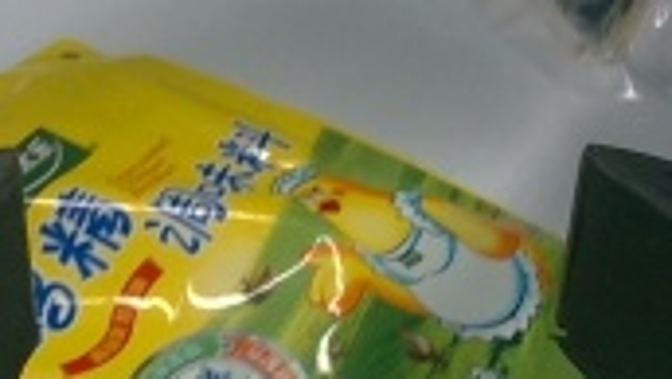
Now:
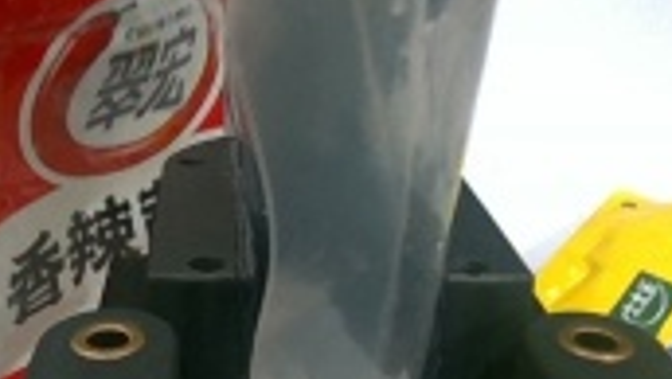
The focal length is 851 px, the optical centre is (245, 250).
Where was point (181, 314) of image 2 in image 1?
on the gripper
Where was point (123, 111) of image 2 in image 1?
out of view
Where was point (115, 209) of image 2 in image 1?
out of view
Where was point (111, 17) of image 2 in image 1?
out of view
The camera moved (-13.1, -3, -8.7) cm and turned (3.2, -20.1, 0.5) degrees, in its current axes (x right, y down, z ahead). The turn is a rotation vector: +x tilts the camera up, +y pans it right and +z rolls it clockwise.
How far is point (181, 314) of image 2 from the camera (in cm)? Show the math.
In image 1: it moves with the camera, so can't triangulate
Depth ≈ 8.5 cm
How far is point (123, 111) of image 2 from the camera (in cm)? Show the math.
In image 1: out of view, so can't triangulate
Depth ≈ 24.9 cm
